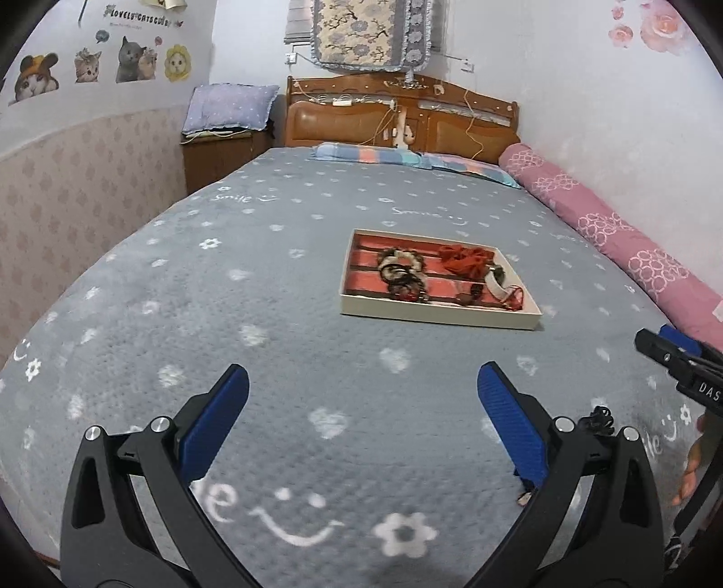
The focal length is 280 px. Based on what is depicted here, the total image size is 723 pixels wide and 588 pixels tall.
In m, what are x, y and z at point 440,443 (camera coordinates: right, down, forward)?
(0.081, 0.161, 0.249)

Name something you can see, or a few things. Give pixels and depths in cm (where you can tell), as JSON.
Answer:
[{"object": "red scrunchie", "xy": [465, 260], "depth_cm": 51.6}, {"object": "white bangle", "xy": [495, 287]}, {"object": "jewelry tray", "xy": [433, 319], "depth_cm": 40.2}]

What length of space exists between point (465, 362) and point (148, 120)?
198.0 centimetres

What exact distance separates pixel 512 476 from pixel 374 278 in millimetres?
377

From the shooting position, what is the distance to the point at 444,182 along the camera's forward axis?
1267 mm

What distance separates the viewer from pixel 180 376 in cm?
27.1

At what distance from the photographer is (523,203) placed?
1.18 metres

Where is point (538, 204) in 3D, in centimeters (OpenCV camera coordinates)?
(94.7, -44.9, 122.9)

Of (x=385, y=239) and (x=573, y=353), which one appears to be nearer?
(x=573, y=353)

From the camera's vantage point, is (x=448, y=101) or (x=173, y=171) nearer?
(x=173, y=171)

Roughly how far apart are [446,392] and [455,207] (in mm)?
782

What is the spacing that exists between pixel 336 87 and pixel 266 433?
2152mm

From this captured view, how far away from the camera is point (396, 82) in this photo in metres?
1.63

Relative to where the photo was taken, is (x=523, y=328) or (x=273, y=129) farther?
(x=273, y=129)

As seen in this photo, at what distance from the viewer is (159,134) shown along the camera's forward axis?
1.25 m

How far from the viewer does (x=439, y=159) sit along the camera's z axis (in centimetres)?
154.3

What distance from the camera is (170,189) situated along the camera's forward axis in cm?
152.1

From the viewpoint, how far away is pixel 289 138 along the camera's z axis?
1743 millimetres
